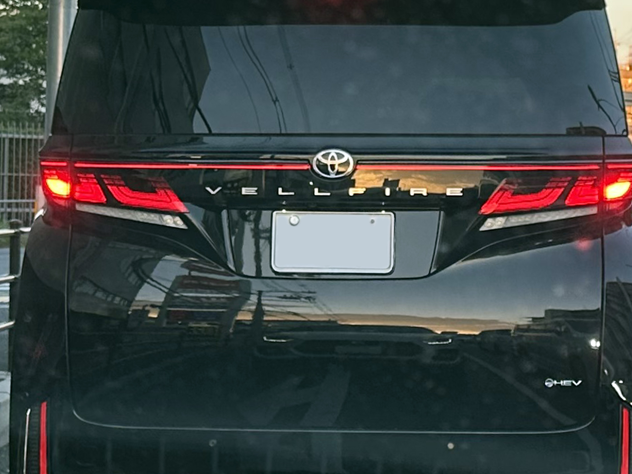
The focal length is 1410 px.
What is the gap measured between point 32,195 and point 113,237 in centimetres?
2096

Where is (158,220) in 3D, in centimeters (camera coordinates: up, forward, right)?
(4, 361, -40)

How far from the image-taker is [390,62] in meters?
3.59

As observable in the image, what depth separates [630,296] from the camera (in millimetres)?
3613

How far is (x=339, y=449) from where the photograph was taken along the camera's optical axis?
3527 millimetres

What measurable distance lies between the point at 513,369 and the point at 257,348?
0.64 metres

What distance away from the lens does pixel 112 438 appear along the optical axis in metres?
3.59

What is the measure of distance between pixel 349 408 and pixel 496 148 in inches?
29.7

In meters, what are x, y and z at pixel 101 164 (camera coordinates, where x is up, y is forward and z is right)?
(0.19, 3.67, -0.56)

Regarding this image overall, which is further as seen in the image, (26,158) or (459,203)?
(26,158)

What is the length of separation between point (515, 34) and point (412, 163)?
45cm

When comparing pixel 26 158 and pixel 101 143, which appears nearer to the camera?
pixel 101 143

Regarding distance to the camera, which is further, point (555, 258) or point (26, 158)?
point (26, 158)

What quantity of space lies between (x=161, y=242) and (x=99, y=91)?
451 mm

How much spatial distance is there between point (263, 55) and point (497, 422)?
1.11 meters

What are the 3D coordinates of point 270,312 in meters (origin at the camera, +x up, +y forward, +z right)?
(-0.19, 3.51, -0.11)

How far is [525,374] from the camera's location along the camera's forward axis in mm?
3502

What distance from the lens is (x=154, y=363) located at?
3.55m

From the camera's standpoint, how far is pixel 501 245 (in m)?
3.53

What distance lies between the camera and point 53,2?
488 inches

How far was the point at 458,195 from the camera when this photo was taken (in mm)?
3560
